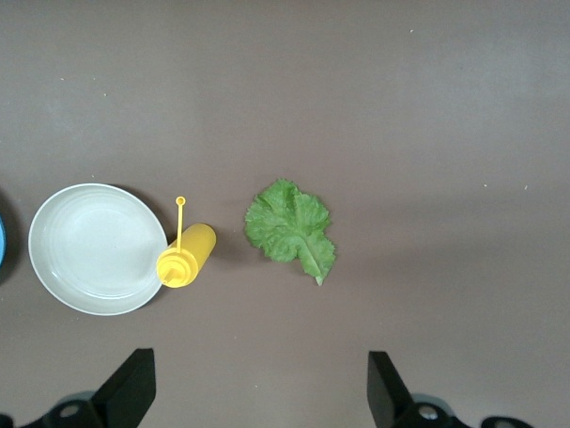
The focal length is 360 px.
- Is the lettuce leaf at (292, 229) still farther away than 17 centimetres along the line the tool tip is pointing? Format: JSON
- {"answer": true}
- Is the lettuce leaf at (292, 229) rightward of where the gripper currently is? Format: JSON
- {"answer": true}
